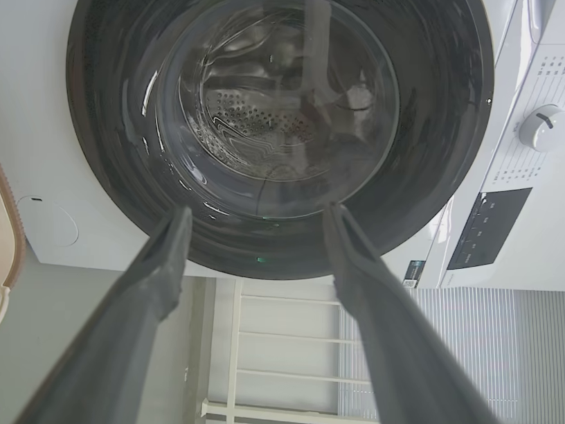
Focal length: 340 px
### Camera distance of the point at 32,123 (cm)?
In camera coordinates, the point at 32,123 has a depth of 45.6 cm.

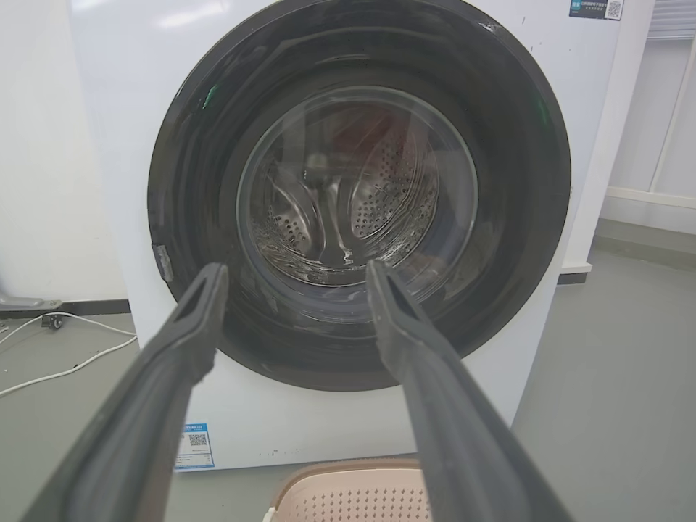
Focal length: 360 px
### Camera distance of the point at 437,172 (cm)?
In camera coordinates, the point at 437,172 has a depth of 49.1 cm.

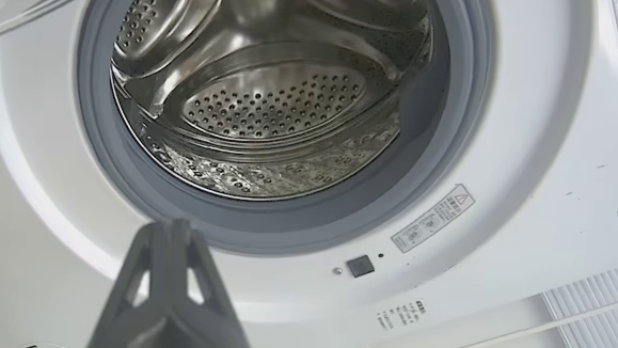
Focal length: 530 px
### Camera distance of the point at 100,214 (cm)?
In camera coordinates, the point at 100,214 has a depth of 50.2 cm.

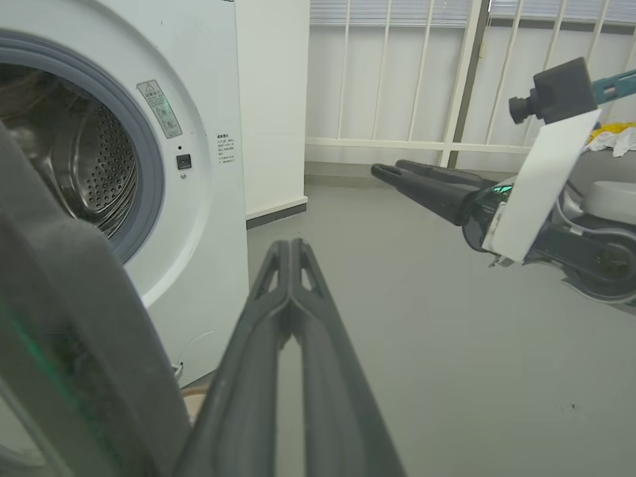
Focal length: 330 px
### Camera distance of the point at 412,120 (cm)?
In camera coordinates, the point at 412,120 has a depth of 183.6 cm.

